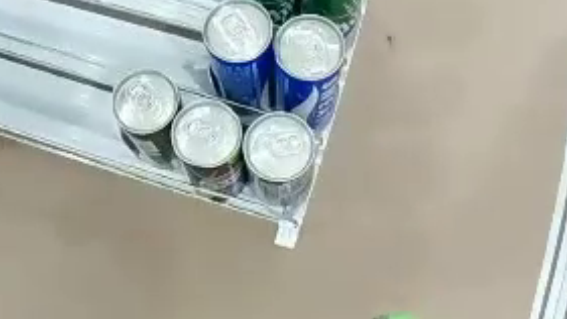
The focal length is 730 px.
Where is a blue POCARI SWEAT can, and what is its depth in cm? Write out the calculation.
Position in the image: (239, 25)
Edges: (211, 56), (271, 53)
Span in pixels = √((271 − 211)² + (56 − 53)²) = 60 px
Physical span ≈ 4.4 cm
Distance = focal length × physical span ÷ span in pixels = 730 × 4.4 ÷ 60 = 53.5 cm
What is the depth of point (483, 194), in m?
0.604
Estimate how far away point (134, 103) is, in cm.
54.1
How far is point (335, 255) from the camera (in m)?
0.606
